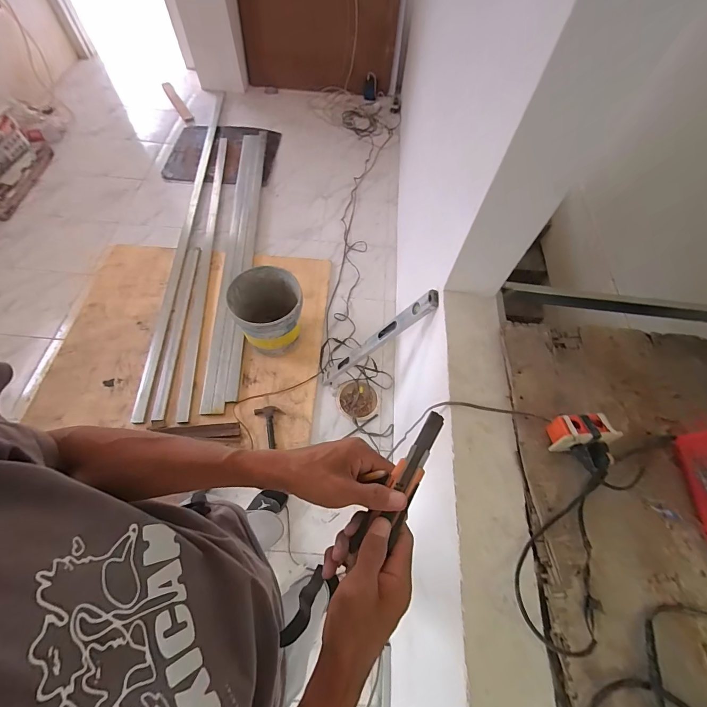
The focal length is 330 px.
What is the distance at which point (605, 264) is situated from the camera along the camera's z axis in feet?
7.239

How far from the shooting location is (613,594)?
579mm

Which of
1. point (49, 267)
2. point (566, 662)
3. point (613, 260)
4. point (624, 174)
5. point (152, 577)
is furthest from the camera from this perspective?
point (613, 260)

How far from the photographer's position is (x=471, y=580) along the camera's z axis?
0.577 meters

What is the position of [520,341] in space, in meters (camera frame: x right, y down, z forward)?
(0.398, -0.030, 0.783)

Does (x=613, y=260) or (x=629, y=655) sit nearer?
(x=629, y=655)

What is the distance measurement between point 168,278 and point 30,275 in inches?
27.35

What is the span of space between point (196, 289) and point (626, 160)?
2.446m

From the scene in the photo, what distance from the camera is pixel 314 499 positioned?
0.320 meters

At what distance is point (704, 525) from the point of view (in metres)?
0.615

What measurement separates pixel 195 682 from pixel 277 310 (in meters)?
1.441

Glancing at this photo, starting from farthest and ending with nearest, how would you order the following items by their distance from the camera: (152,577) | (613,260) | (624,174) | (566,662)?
1. (613,260)
2. (624,174)
3. (566,662)
4. (152,577)

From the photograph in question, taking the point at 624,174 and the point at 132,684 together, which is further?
the point at 624,174

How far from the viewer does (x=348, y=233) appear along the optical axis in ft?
6.318

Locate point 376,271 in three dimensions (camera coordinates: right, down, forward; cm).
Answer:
(12.7, -44.7, 180.5)

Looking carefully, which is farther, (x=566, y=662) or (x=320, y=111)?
(x=320, y=111)

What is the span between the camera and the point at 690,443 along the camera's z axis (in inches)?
25.59

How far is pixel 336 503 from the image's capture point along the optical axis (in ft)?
1.044

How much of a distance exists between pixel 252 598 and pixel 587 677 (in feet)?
1.832

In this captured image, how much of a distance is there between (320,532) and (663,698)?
0.972 meters

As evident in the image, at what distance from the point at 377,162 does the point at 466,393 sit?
1964 millimetres

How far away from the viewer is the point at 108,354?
1.496 m

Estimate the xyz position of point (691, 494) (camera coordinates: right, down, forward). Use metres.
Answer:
(0.663, 0.276, 0.646)
